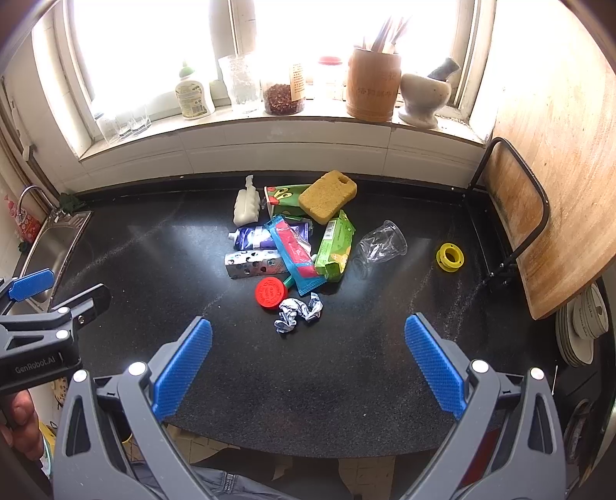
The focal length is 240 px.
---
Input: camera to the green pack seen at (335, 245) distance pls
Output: Roughly 38 cm.
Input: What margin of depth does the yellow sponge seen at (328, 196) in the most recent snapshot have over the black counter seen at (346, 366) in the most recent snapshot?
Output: The gap is 8 cm.
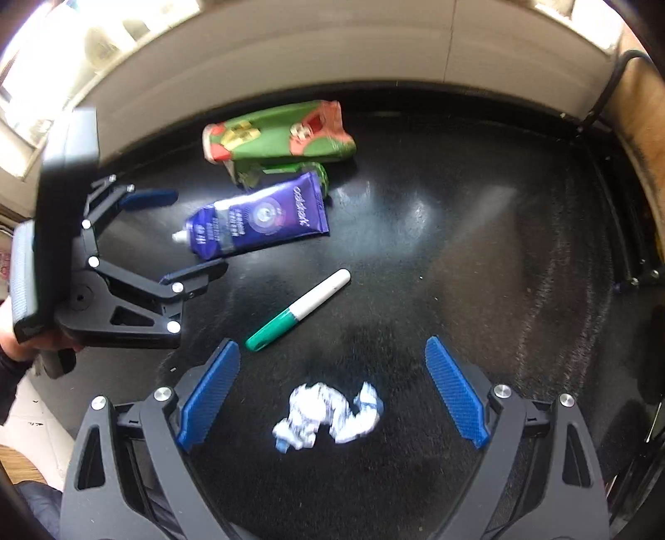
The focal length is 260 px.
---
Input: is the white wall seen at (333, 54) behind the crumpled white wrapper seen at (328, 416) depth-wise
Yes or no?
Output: yes
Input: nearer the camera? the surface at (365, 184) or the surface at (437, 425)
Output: The surface at (437, 425) is closer to the camera.
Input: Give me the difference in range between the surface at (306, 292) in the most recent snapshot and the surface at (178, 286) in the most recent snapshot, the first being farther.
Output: It's 7 cm deeper.
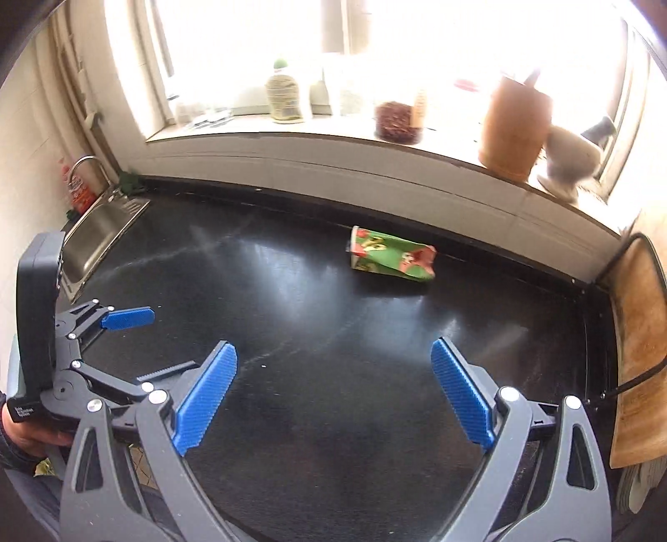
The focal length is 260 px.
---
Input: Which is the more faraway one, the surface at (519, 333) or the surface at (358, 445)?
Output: Looks like the surface at (519, 333).
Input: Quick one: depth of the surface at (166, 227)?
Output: Roughly 52 cm.
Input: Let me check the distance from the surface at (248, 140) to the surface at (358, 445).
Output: Estimated: 52 cm.
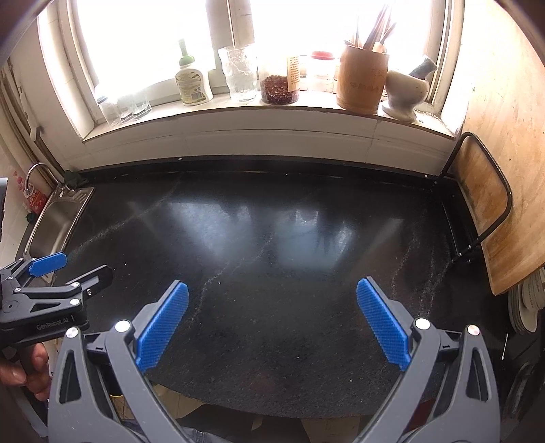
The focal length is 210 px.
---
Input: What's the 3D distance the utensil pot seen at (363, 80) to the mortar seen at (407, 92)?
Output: That's roughly 10 cm.
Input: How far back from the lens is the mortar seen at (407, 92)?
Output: About 28 cm from the camera.
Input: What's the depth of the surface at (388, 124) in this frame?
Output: 35 cm.
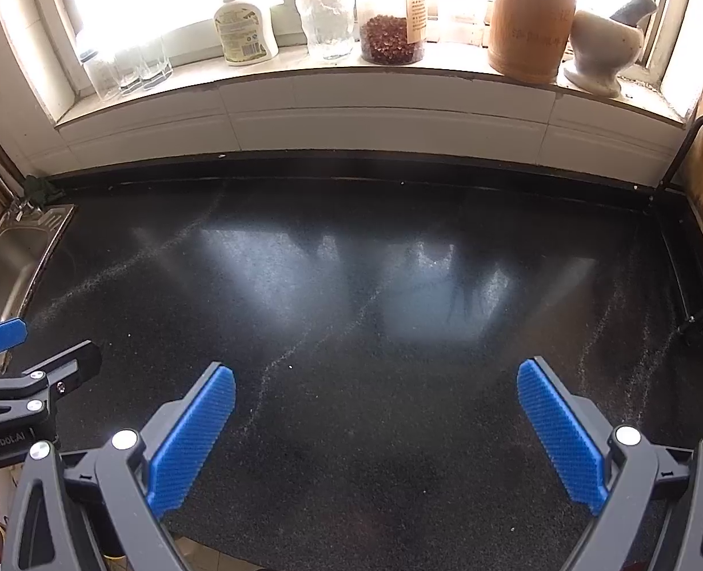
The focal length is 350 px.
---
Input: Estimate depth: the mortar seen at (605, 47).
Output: About 24 cm from the camera.
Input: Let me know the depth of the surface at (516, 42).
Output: 28 cm.
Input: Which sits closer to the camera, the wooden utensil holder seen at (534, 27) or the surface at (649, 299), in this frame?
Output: The wooden utensil holder seen at (534, 27) sits closer.
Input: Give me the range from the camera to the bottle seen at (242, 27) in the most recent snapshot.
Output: Close to 35 cm.
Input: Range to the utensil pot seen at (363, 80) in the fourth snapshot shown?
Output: The camera is 28 cm from the utensil pot seen at (363, 80) in the fourth snapshot shown.
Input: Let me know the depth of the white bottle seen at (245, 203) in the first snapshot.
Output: Approximately 45 cm.
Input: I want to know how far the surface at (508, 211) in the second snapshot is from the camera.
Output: Looks like 20 cm.
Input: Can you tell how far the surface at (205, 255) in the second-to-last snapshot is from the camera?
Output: 39 cm.
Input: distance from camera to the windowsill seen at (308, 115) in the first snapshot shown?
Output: Depth: 39 cm.
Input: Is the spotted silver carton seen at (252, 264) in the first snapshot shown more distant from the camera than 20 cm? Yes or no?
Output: yes
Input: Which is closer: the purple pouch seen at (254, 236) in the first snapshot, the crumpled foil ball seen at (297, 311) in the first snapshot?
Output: The nearer one is the crumpled foil ball.
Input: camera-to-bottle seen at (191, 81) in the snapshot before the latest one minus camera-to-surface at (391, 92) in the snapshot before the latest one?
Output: by 5 cm
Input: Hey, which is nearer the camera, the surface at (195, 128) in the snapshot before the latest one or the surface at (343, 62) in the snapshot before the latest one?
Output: The surface at (343, 62) in the snapshot before the latest one is the nearer one.
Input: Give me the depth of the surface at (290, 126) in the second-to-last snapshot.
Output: Roughly 41 cm from the viewpoint.
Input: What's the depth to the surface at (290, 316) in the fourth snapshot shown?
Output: Looks like 32 cm.
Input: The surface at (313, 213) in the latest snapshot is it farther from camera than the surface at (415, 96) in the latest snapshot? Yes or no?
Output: yes
